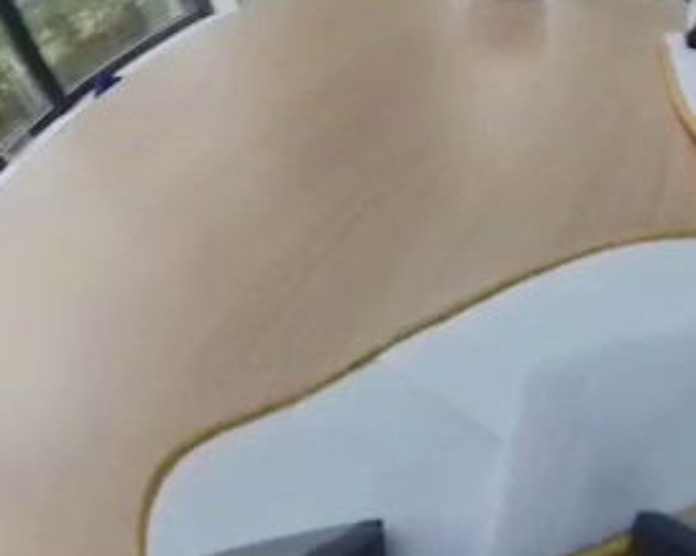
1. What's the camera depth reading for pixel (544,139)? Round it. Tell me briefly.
The depth is 20 centimetres.
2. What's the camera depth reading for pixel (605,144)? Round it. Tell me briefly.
The depth is 18 centimetres.
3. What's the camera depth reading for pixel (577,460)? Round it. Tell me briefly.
The depth is 9 centimetres.
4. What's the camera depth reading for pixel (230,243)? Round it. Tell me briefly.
The depth is 21 centimetres.
